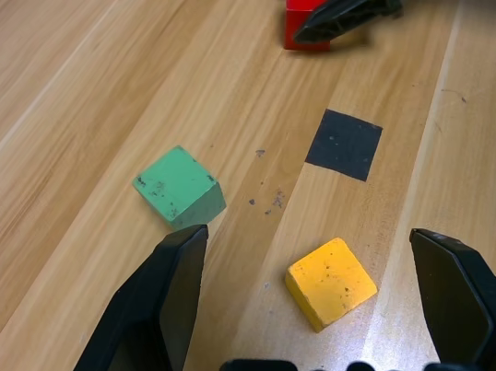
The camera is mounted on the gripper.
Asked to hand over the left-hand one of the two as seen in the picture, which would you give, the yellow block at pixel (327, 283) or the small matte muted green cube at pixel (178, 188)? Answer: The small matte muted green cube.
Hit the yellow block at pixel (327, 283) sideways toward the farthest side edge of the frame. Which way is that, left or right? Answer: Left.
